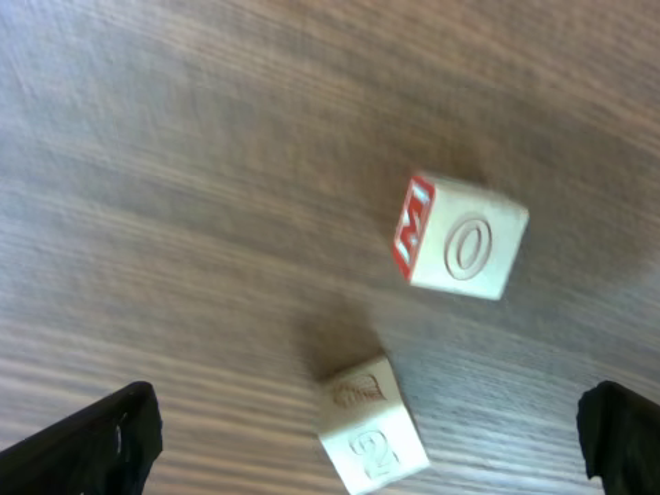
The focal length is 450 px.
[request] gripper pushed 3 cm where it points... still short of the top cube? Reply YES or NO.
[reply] YES
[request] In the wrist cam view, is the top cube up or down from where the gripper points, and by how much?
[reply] up by 2.1 cm
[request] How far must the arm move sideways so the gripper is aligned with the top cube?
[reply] right by 2.5 cm
